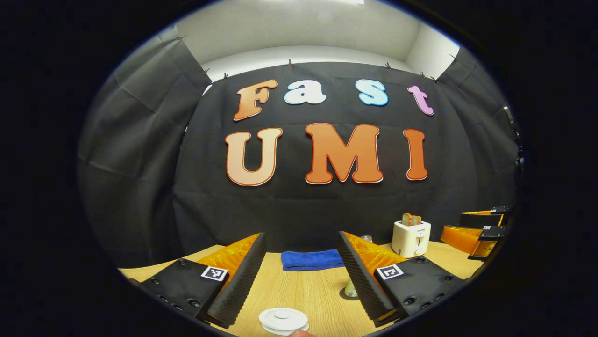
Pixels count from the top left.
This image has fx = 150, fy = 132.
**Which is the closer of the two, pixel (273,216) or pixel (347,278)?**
pixel (347,278)

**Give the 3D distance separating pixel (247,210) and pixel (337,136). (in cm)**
approx. 58.3 cm

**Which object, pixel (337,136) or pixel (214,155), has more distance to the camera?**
pixel (214,155)

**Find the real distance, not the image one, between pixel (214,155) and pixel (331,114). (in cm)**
approx. 68.5 cm

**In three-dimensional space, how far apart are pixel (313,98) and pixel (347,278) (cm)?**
approx. 93.6 cm

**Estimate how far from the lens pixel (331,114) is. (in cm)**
approx. 68.6 cm

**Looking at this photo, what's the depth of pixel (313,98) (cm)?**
approx. 72.5 cm

